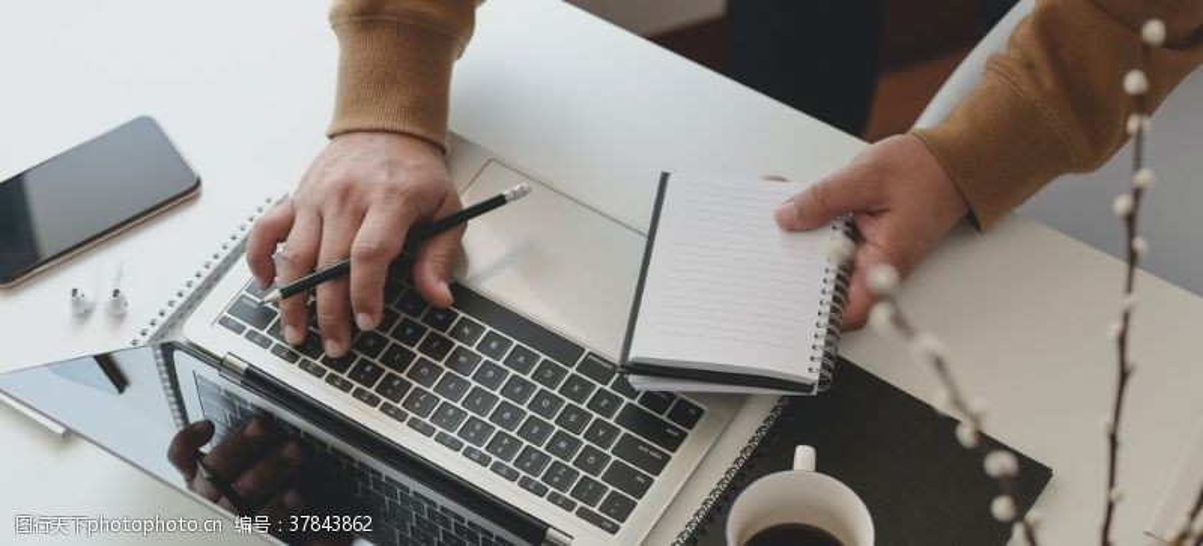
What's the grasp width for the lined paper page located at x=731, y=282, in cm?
10.8 cm

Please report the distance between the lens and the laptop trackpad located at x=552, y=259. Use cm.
119.6 cm

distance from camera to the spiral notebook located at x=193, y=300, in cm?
118.5 cm

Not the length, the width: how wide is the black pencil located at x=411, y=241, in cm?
0.7 cm

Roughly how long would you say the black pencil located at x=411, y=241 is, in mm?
173 mm

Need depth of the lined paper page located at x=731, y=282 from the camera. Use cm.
114.7 cm

